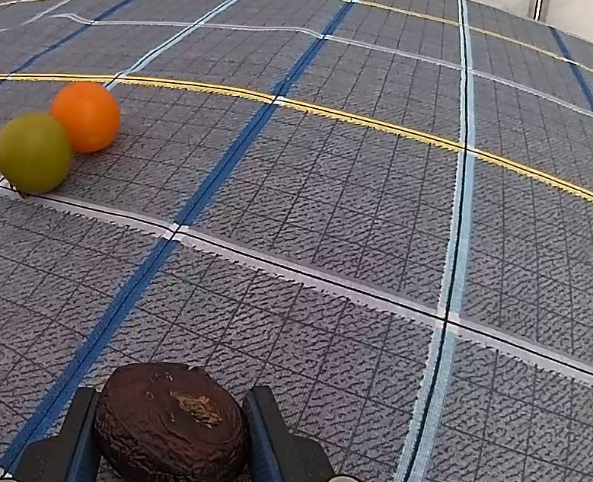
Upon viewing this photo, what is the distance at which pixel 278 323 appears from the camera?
0.484 ft

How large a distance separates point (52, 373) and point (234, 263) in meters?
0.07

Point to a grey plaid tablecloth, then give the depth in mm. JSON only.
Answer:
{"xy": [327, 237], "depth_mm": 176}

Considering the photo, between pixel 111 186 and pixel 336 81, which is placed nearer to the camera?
pixel 111 186

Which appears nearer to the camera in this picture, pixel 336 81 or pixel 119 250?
pixel 119 250

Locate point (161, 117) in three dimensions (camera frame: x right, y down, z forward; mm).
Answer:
(-69, -66, 234)

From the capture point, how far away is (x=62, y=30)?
1.114ft

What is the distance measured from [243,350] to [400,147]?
0.430 ft

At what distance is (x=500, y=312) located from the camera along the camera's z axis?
0.16 metres

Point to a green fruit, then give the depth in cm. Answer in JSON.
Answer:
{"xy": [32, 151], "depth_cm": 16.8}

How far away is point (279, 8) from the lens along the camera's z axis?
0.37 metres

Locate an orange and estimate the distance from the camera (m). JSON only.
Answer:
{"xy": [85, 116], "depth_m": 0.192}

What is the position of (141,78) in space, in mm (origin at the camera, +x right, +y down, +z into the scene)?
(-91, -102, 265)

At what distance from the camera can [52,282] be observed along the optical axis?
152mm

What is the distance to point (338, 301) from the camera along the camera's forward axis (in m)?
0.15

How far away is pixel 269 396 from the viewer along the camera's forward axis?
0.11 metres

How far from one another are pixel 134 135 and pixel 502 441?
0.21 m

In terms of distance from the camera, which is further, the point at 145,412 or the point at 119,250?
the point at 119,250

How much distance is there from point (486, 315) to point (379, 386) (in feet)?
0.17

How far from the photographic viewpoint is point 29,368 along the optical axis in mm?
127

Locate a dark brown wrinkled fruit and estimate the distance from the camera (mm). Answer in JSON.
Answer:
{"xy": [171, 431], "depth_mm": 91}
